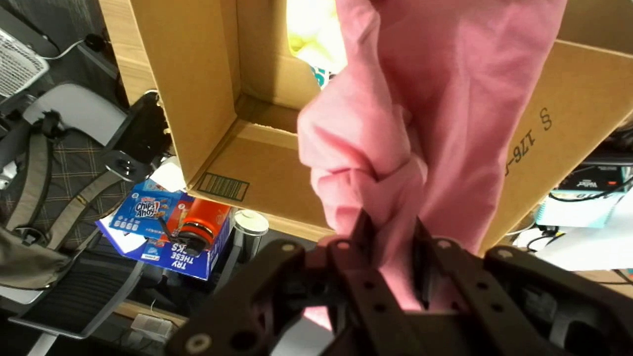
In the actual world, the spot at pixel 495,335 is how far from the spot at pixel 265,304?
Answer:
2 in
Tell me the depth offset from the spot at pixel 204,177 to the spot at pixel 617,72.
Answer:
-10 in
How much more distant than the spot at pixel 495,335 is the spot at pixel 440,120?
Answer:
3 in
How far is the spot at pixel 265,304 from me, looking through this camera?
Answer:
4 in
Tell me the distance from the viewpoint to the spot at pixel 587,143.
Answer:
14 in
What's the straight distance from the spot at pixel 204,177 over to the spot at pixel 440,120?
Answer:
20 in
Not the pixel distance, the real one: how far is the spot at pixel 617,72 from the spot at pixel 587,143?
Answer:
3 in
